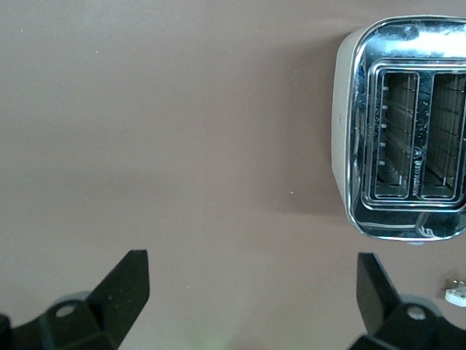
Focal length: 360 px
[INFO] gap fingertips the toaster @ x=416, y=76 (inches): 11.1
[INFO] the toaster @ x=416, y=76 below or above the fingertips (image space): above
